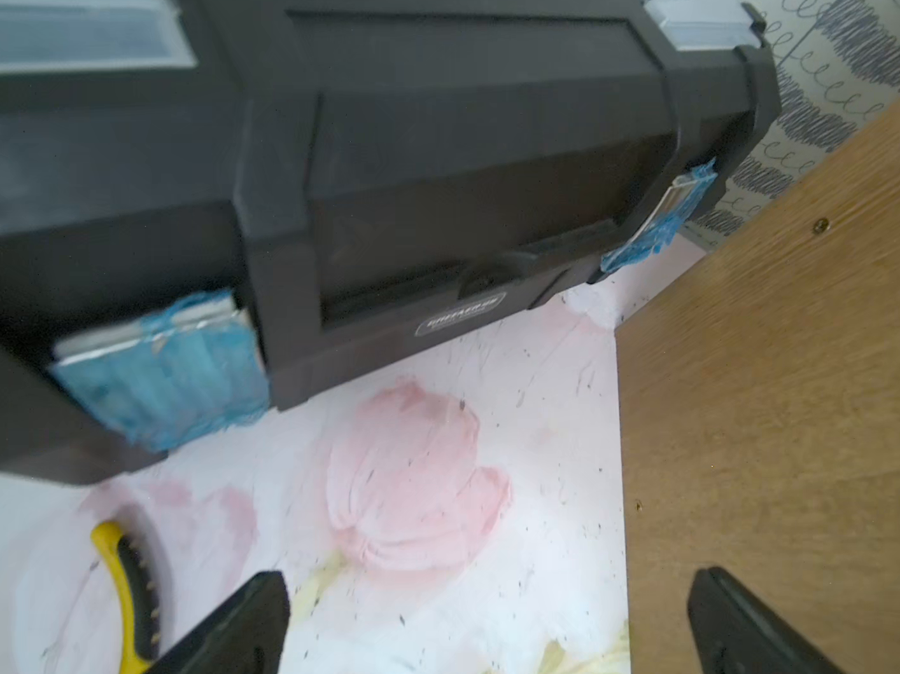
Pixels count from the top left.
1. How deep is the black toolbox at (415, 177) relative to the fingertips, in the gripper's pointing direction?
approx. 7.7 cm
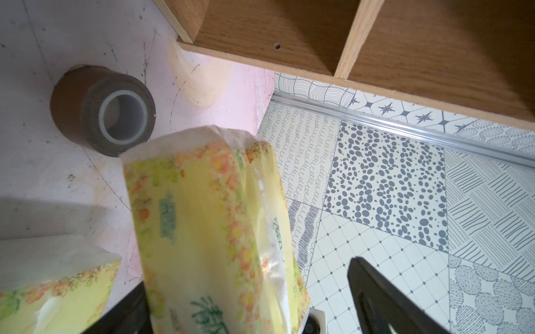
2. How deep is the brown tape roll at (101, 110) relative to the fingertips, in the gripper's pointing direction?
approx. 5.9 cm
